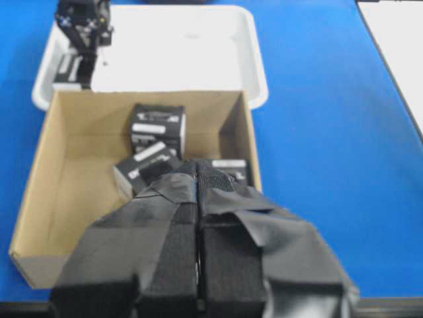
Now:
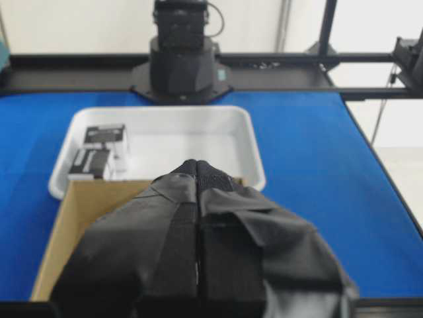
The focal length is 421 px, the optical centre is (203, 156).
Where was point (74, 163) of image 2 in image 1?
[59, 71]
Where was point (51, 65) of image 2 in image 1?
out of view
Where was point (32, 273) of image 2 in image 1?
[21, 189]
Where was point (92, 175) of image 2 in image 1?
[79, 85]
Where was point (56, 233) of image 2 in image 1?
[42, 149]
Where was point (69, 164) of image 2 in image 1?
[53, 72]
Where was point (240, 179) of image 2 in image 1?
[241, 93]
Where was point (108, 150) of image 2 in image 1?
[96, 56]
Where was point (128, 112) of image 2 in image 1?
[117, 12]
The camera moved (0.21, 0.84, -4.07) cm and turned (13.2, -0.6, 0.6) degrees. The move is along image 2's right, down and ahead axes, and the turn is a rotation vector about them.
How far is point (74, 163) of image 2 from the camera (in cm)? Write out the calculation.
In image 1: (59, 71)
Lens distortion: small
Corrected for the turn = (59, 71) rotated by (-13.2, 0.6, -0.6) degrees = (66, 171)
Shift in x = 66 - 74 = -8 px, too small to triangulate
Depth ≈ 58.8 cm
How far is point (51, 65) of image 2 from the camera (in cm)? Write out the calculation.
In image 1: out of view, so can't triangulate
Depth ≈ 95.5 cm
